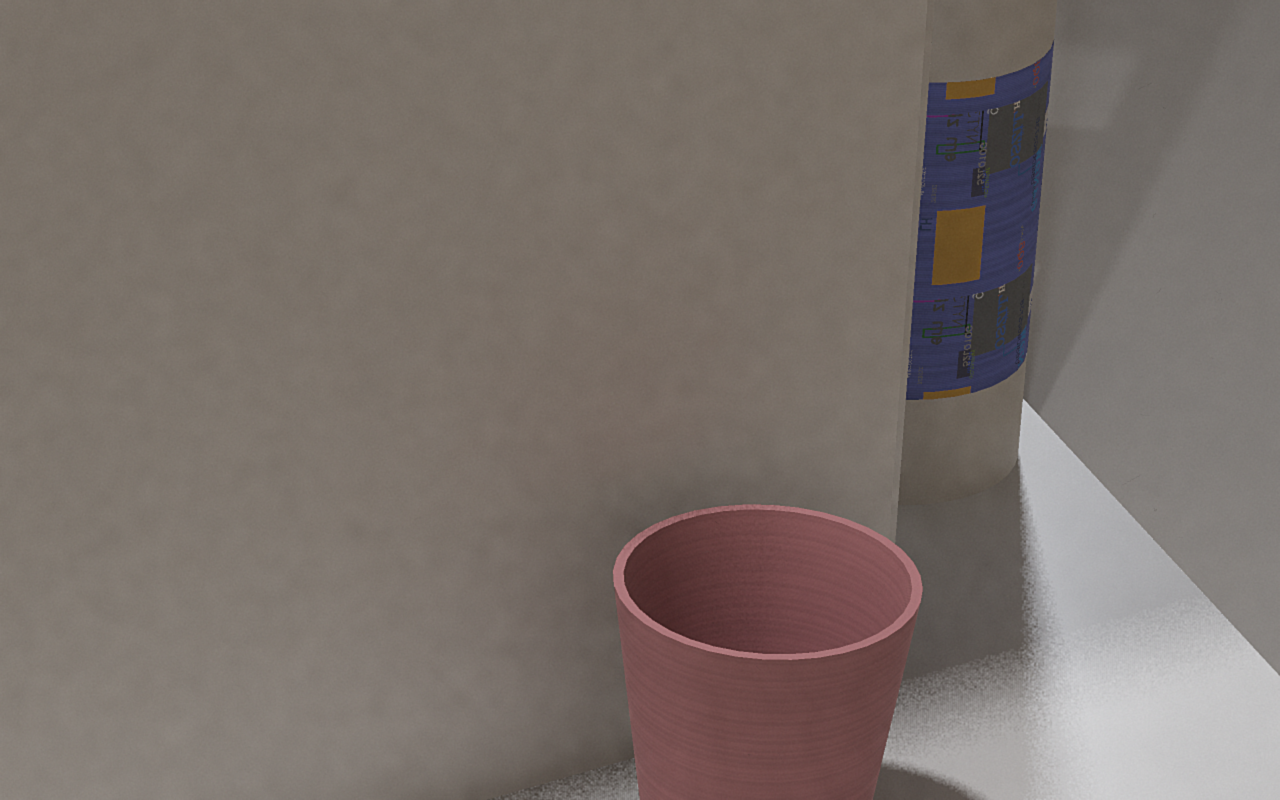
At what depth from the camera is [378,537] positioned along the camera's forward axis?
1.354m

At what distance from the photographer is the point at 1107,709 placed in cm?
147.8

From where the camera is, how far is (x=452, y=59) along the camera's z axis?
4.253 feet

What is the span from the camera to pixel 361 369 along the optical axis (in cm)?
132.5

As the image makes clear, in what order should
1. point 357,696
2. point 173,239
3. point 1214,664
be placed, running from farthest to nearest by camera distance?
1. point 1214,664
2. point 357,696
3. point 173,239

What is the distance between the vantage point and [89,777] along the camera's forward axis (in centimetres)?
133.6

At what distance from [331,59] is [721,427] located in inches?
7.68

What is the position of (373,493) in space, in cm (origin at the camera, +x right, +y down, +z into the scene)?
(-7.6, 2.7, 134.6)

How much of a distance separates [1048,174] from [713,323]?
2674 mm

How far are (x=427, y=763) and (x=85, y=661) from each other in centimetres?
12.8

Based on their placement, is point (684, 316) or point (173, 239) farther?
point (684, 316)

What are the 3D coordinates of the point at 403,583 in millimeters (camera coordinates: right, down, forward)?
(-68, 53, 1366)

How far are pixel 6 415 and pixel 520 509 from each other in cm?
17.5

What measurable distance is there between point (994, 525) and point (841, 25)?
270 mm

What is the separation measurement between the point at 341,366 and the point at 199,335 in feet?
0.158

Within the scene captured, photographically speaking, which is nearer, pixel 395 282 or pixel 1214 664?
pixel 395 282

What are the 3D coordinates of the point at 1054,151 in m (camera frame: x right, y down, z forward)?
(0.357, -0.214, 4.076)

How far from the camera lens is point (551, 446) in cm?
137.3

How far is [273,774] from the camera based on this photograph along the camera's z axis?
4.498 ft

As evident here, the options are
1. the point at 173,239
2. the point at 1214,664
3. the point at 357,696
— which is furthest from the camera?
the point at 1214,664

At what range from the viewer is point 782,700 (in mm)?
1321

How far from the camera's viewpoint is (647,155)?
4.416 ft
